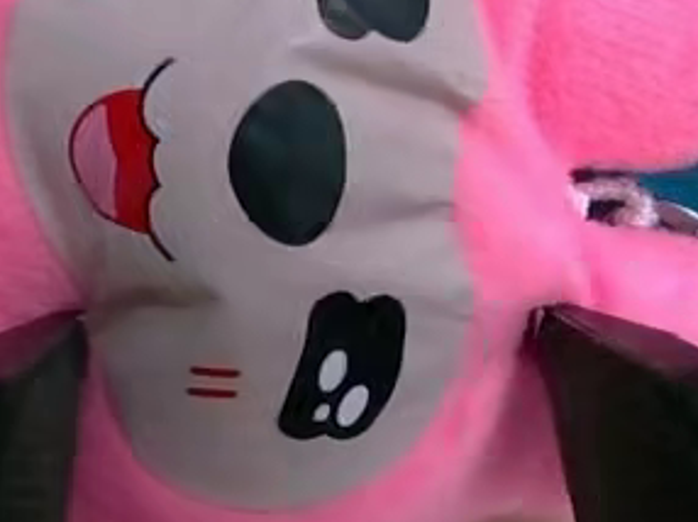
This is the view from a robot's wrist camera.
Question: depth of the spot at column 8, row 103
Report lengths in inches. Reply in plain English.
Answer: The range from the camera to the spot at column 8, row 103 is 3.4in.

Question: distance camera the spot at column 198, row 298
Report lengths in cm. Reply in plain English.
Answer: In this image, the depth of the spot at column 198, row 298 is roughly 8.7cm.

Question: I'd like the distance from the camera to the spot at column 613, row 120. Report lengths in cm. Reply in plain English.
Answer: From the lens, the spot at column 613, row 120 is about 10.3cm away.

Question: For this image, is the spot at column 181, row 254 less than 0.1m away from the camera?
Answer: Yes

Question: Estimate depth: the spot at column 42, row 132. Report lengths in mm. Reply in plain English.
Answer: The distance from the camera to the spot at column 42, row 132 is 85mm.

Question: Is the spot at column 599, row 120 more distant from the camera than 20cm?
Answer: No

